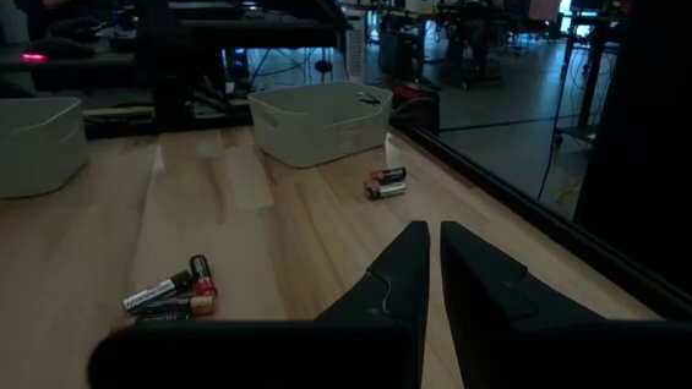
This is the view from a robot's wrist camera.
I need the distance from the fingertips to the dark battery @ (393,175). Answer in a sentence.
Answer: I estimate 40.5 centimetres.
